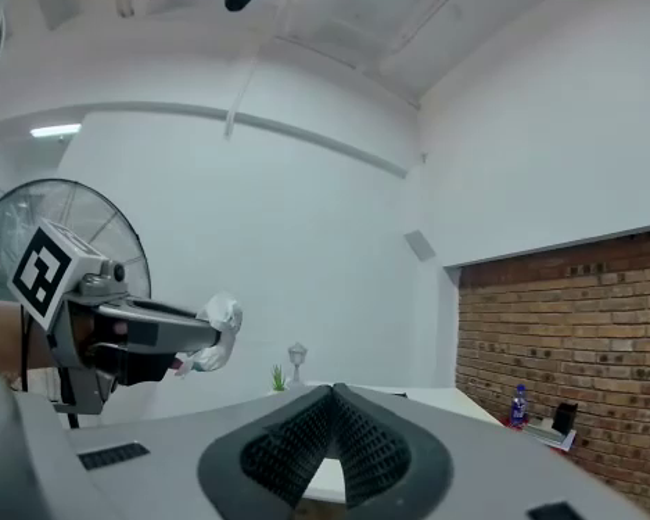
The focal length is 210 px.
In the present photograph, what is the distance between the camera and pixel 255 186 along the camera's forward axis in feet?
4.087

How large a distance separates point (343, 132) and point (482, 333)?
1.807 metres

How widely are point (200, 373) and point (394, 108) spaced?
267.8 cm

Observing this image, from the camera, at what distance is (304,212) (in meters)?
1.328

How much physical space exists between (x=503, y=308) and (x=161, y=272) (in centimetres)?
209.4

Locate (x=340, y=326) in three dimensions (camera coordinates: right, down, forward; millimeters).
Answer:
(95, 418, 1270)

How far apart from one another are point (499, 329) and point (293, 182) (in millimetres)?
1691

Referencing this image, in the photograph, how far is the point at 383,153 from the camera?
5.297 ft

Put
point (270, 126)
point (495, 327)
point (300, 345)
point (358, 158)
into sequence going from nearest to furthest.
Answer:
point (300, 345)
point (495, 327)
point (270, 126)
point (358, 158)

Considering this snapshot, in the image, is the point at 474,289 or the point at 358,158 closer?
the point at 474,289

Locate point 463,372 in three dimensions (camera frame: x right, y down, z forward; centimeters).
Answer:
(104.8, 83.0, 126.8)

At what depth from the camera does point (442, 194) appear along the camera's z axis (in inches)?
61.70

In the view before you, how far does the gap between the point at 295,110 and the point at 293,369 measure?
69.50 inches

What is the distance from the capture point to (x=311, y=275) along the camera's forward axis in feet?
4.152

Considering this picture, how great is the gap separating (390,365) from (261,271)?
1095 mm

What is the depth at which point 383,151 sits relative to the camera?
5.307ft

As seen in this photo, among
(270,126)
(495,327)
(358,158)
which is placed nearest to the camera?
(495,327)

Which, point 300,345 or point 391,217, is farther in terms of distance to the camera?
point 391,217

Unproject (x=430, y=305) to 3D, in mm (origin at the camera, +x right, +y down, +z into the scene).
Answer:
(786, 332, 1434)

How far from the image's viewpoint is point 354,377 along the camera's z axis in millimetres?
1237

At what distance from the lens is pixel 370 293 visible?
139.4cm

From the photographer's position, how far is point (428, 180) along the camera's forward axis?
1.632 metres

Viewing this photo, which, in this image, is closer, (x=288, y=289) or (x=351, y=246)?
(x=288, y=289)
